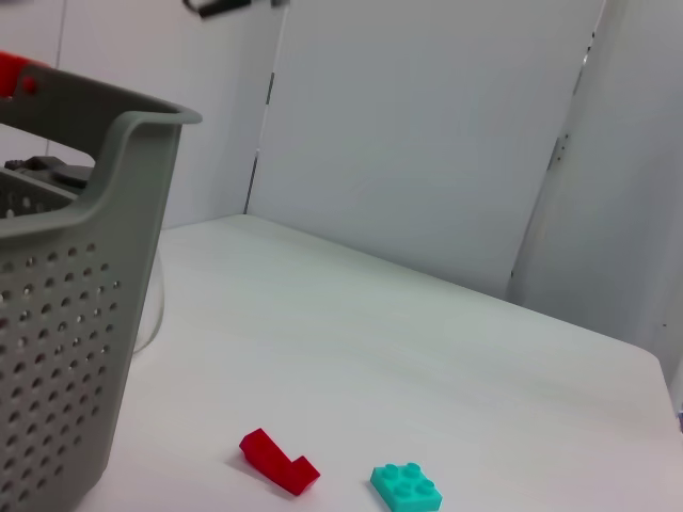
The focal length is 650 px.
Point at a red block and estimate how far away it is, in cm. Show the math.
Pixel: (297, 475)
Endpoints: (244, 439), (310, 484)
Apparent size = √((310 - 244)² + (484 - 439)²) = 80 px
Physical size ≈ 4.8 cm
Distance from the camera = focal length · physical size / apparent size = 650 · 4.8 / 80 = 39.0 cm
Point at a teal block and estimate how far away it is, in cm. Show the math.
Pixel: (407, 491)
Endpoints: (375, 487), (434, 487)
Apparent size = 434 - 375 = 59 px
Physical size ≈ 3.5 cm
Distance from the camera = focal length · physical size / apparent size = 650 · 3.5 / 59 = 38.6 cm
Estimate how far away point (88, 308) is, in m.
0.27
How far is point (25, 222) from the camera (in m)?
0.21
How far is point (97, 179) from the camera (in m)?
0.24
